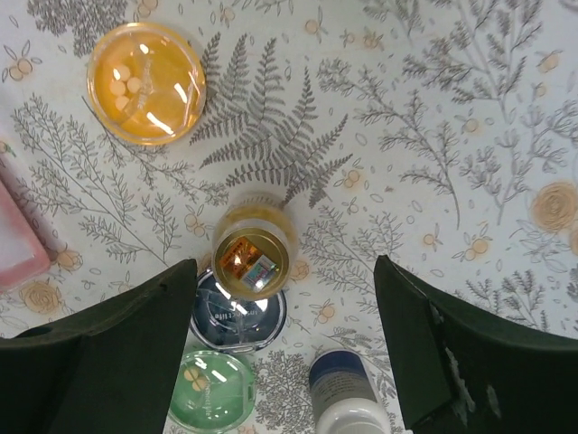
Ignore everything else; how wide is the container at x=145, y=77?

7.5 cm.

